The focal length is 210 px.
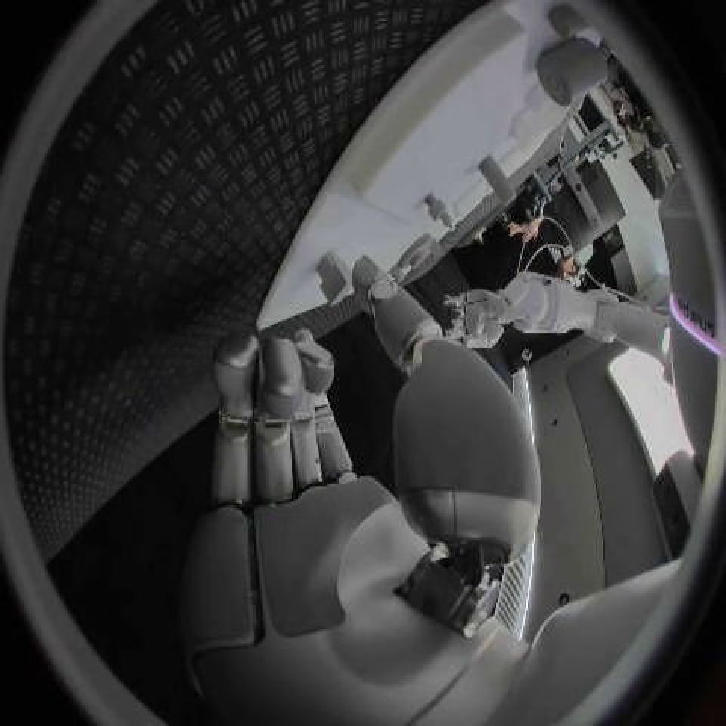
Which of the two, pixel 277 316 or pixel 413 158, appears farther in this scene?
pixel 277 316

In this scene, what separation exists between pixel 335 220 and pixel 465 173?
4.59 inches

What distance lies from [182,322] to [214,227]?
46 mm

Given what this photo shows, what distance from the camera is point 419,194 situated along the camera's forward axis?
4.28 inches

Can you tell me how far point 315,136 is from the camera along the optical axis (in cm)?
5.7

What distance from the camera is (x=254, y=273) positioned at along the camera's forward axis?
0.097m

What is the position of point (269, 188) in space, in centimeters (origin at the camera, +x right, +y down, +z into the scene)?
(-3.4, -5.4, 6.3)

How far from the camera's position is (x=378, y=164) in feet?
0.220

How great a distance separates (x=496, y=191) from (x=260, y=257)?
17.8 centimetres

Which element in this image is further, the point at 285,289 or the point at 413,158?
the point at 285,289

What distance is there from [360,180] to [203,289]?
3.15 inches

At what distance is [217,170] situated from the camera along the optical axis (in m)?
0.043

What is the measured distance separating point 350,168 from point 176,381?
0.477 feet

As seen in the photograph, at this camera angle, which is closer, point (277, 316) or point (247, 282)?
point (247, 282)

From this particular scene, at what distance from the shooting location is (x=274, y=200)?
70mm

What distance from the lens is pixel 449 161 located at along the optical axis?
0.091 meters

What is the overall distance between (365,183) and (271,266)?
62 mm

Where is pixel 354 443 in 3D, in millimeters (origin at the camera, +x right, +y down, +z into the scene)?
(-10, 231, 707)

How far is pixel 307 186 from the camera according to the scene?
76 mm

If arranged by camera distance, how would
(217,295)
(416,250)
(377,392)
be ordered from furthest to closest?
1. (377,392)
2. (416,250)
3. (217,295)

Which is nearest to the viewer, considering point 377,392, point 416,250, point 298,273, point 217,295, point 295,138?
point 295,138

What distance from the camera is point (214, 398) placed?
0.602 feet

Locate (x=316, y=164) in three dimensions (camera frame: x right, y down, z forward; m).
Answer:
(-0.017, -0.066, 0.069)
